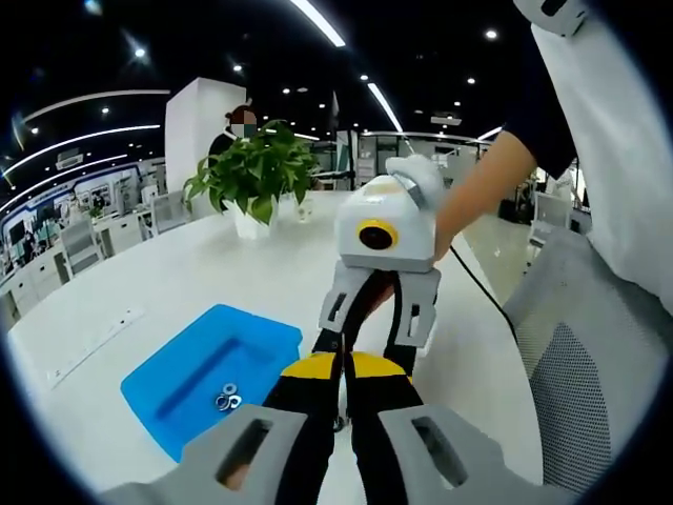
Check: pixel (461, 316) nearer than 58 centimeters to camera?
yes
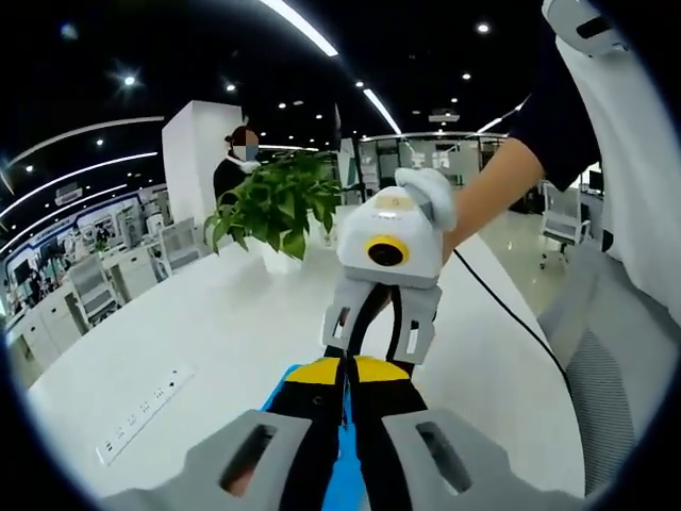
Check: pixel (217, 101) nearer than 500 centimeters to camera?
yes
